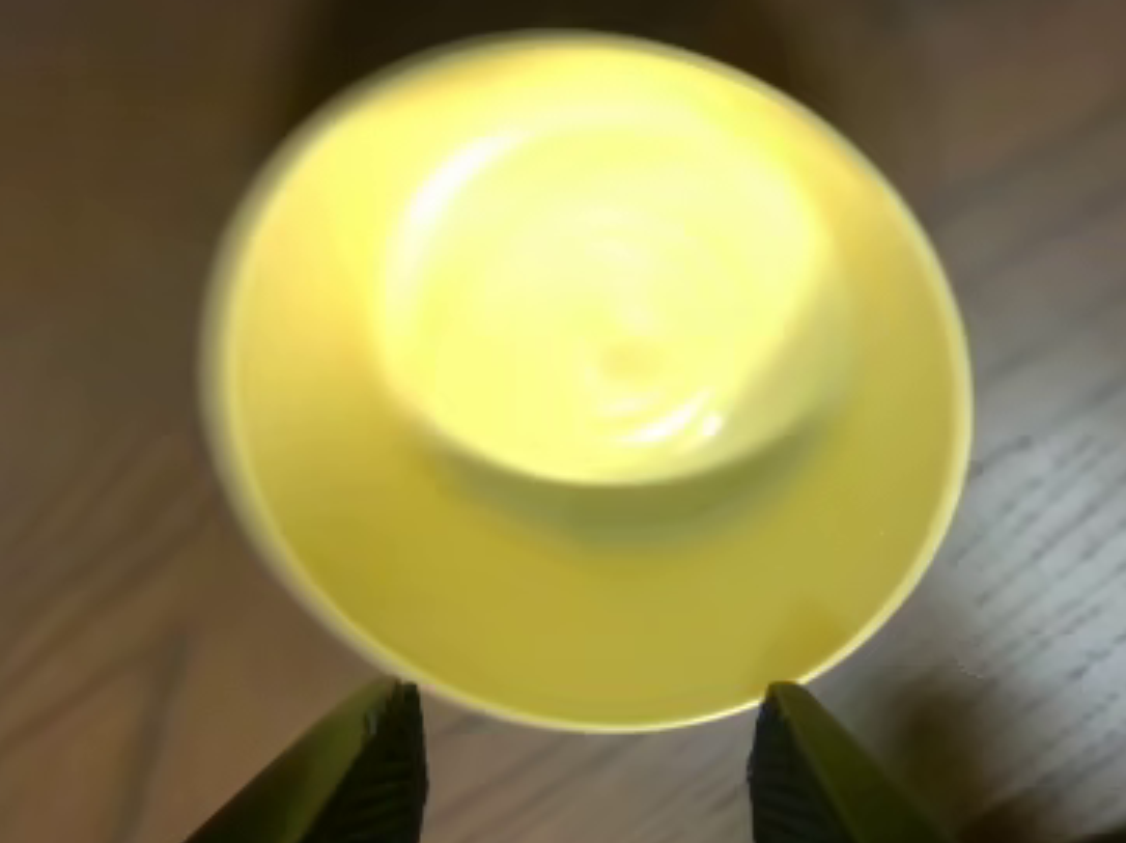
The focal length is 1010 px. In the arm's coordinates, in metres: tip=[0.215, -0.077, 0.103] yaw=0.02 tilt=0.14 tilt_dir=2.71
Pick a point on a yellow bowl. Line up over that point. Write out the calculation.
Yellow bowl: pixel (586, 368)
Where the gripper would land: (649, 365)
Offset right in the picture ≈ -0.012 m
Offset up in the picture ≈ -0.001 m
Picture right, in the arm's axes = (cos(yaw), sin(yaw)) = (cos(0.02), sin(0.02)) = (1.000, 0.020)
Picture up, in the arm's axes = (-sin(yaw), cos(yaw)) = (-0.020, 1.000)
Move = offset right * picture right + offset up * picture up = -0.012 * (1.000, 0.020) + (-0.001) * (-0.020, 1.000) = (-0.012, -0.001) m
Target = tip + move = (0.215, -0.077) + (-0.012, -0.001) = (0.203, -0.078) m
Distance to move = sqrt((-0.012)^2 + (-0.001)^2) = 0.012 m
Already lined up (within 0.02 m)? 0.012 < 0.02, so yes
